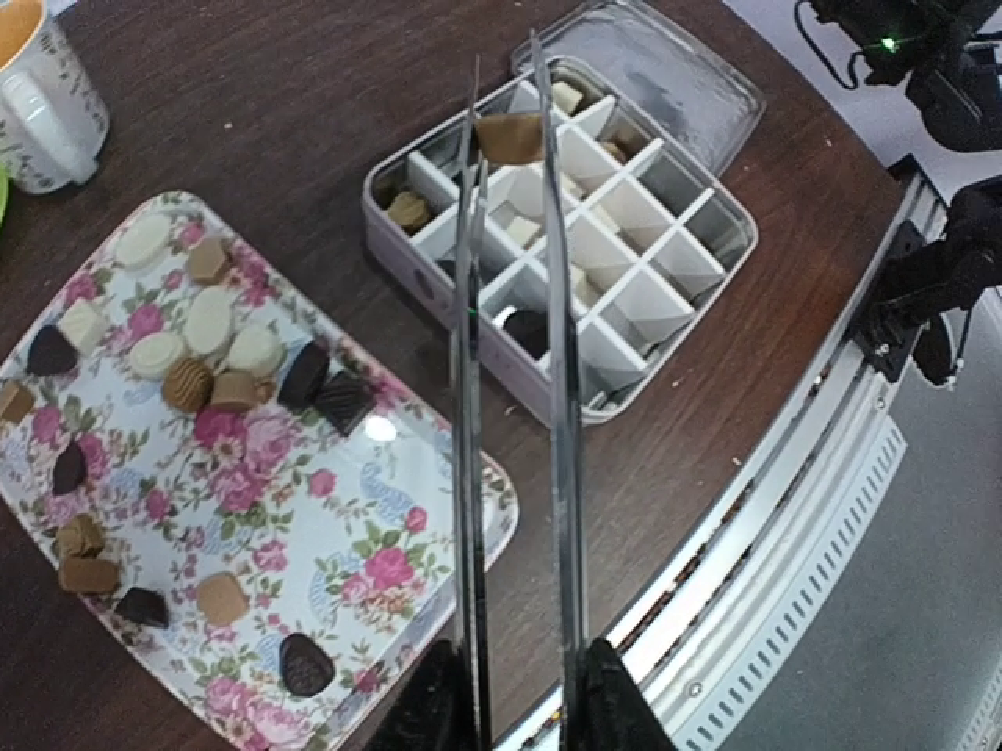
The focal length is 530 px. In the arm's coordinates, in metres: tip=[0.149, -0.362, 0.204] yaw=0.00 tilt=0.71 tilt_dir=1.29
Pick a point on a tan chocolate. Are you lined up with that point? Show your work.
Tan chocolate: at (190, 376)
Spot straight below the gripper: (439, 573)
Offset right in the image ≈ -0.137 m
Offset up in the image ≈ 0.093 m
Image right, in the arm's axes = (cos(yaw), sin(yaw)) = (cos(0.00), sin(0.00)) = (1.000, 0.000)
Image up, in the arm's axes = (-sin(yaw), cos(yaw)) = (0.000, 1.000)
Move = offset right · image right + offset up · image up = -0.137 · (1.000, 0.000) + 0.093 · (0.000, 1.000) = (-0.137, 0.093) m
New position = tip + move = (0.149, -0.362) + (-0.137, 0.093) = (0.012, -0.269) m
Length of the move = √((-0.137)² + 0.093²) = 0.166 m
Lined up (within 0.02 m)? 0.166 ≥ 0.02, so no
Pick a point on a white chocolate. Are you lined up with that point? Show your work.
White chocolate: at (82, 324)
Spot straight below the gripper: (439, 573)
Offset right in the image ≈ -0.223 m
Offset up in the image ≈ 0.123 m
Image right, in the arm's axes = (cos(yaw), sin(yaw)) = (cos(0.00), sin(0.00)) = (1.000, 0.000)
Image up, in the arm's axes = (-sin(yaw), cos(yaw)) = (0.000, 1.000)
Move = offset right · image right + offset up · image up = -0.223 · (1.000, 0.000) + 0.123 · (0.000, 1.000) = (-0.223, 0.123) m
New position = tip + move = (0.149, -0.362) + (-0.223, 0.123) = (-0.074, -0.239) m
Length of the move = √((-0.223)² + 0.123²) = 0.255 m
Lined up (within 0.02 m)? 0.255 ≥ 0.02, so no
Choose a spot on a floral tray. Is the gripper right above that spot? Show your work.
Floral tray: at (329, 524)
Spot straight below the gripper: (439, 573)
Offset right in the image ≈ -0.060 m
Offset up in the image ≈ 0.024 m
Image right, in the arm's axes = (cos(yaw), sin(yaw)) = (cos(0.00), sin(0.00)) = (1.000, 0.000)
Image up, in the arm's axes = (-sin(yaw), cos(yaw)) = (0.000, 1.000)
Move = offset right · image right + offset up · image up = -0.060 · (1.000, 0.000) + 0.024 · (0.000, 1.000) = (-0.060, 0.024) m
New position = tip + move = (0.149, -0.362) + (-0.060, 0.024) = (0.089, -0.338) m
Length of the move = √((-0.060)² + 0.024²) = 0.065 m
Lined up (within 0.02 m)? 0.065 ≥ 0.02, so no
